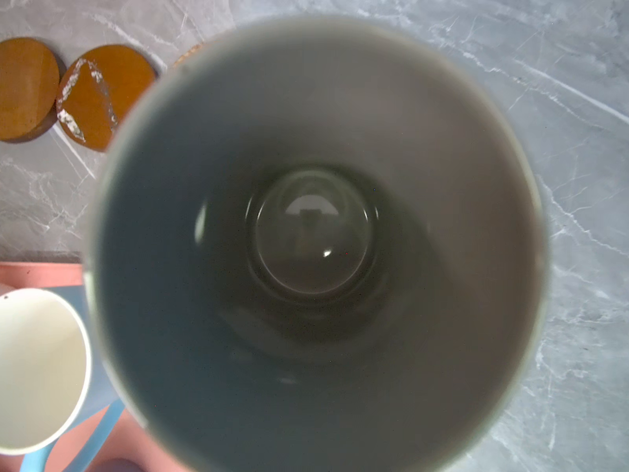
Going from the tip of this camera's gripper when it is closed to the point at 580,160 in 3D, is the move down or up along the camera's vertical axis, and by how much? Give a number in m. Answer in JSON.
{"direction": "up", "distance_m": 0.115}

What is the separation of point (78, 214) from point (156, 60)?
0.571 feet

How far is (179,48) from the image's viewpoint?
0.287 m

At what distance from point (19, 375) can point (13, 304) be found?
0.050 metres

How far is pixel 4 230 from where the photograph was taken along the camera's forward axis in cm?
28.2

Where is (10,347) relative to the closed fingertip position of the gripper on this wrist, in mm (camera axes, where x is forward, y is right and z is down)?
(78, -195, 19)

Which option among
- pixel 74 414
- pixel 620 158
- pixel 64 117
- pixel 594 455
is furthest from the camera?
pixel 64 117

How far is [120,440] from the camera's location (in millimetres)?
250

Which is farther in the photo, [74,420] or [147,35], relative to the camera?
[147,35]

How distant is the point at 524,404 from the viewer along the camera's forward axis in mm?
228

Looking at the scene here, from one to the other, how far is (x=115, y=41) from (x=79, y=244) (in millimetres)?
213

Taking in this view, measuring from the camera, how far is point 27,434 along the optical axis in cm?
15.7

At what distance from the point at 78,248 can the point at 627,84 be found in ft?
1.840

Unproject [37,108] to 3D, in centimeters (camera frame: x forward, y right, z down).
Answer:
(28.0, -29.3, -12.7)

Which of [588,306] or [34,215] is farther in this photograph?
[34,215]

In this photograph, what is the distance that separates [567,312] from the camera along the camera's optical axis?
232mm

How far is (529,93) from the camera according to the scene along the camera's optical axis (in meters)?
0.253

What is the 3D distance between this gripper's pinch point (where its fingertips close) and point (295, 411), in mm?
25

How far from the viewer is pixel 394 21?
0.888ft

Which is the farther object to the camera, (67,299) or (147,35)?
(147,35)

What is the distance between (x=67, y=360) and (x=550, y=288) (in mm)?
399

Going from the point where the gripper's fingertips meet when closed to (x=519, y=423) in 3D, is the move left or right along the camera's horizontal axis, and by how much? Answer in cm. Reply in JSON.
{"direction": "right", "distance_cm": 17.4}

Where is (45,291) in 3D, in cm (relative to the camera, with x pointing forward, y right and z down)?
(15.7, -15.6, 3.0)

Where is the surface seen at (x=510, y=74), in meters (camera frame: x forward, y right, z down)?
(0.256, 0.195, -0.150)

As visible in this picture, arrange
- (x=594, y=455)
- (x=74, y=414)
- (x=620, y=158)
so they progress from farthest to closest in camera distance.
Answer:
(x=620, y=158), (x=594, y=455), (x=74, y=414)

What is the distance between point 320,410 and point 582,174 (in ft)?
1.036

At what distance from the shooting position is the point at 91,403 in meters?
0.157
